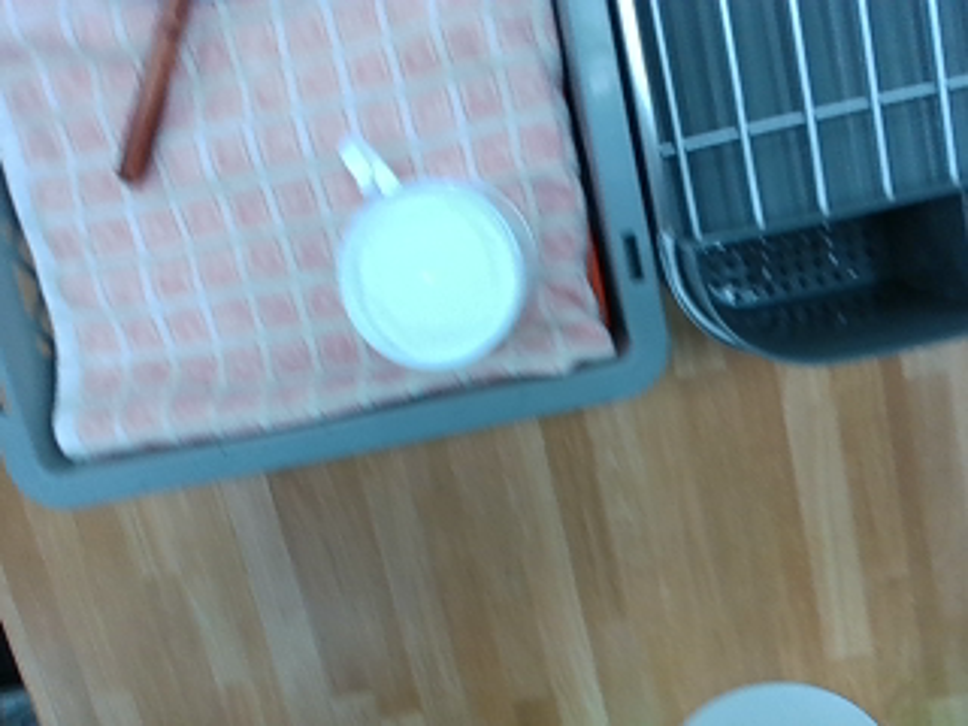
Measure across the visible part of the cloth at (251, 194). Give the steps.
Real span ≈ 24.6 cm
Edge pixels: (24, 235), (566, 138)
Apparent span = √((566 − 24)² + (235 − 138)²) = 551 px
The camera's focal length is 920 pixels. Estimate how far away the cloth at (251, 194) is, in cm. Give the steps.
Depth = focal length × real span / apparent span = 920 × 24.6 / 551 = 41.1 cm
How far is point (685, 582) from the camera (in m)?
0.54
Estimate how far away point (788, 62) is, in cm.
44.1
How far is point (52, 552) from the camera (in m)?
0.55
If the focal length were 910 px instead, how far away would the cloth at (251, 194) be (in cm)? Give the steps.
Depth = focal length × real span / apparent span = 910 × 24.6 / 551 = 40.6 cm
